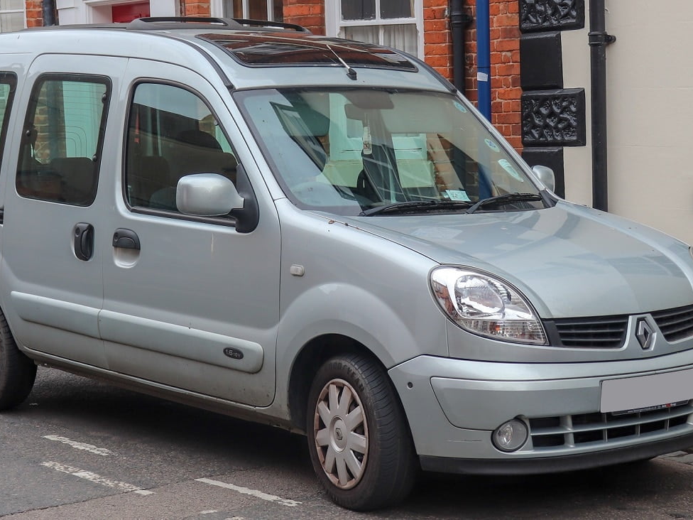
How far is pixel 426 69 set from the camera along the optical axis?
257 inches

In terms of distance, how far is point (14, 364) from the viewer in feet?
22.8

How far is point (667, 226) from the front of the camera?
882 centimetres

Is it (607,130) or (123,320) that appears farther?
(607,130)

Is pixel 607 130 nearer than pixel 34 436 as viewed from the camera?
No

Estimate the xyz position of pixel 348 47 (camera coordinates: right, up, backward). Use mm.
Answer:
(9, 1107, -6442)

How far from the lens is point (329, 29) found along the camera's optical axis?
11436mm

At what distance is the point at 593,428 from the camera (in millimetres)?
4837

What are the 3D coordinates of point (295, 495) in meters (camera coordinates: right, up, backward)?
(-0.23, -1.04, -5.49)

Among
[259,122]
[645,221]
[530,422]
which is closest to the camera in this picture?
[530,422]

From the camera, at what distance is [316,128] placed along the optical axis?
5749mm

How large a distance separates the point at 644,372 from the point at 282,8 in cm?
812

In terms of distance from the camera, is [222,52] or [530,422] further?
[222,52]

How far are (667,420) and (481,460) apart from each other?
2.80 ft

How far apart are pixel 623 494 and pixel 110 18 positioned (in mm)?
10698

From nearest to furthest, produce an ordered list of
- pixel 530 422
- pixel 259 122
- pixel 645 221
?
pixel 530 422, pixel 259 122, pixel 645 221

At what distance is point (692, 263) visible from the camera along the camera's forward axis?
214 inches

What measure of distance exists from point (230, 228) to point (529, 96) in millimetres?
4615

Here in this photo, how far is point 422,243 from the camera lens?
5012 millimetres

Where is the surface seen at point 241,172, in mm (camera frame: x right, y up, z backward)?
(-472, 395, -5565)

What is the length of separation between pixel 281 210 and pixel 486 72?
164 inches

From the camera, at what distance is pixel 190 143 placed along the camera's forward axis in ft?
19.4

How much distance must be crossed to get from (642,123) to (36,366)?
4.61 m
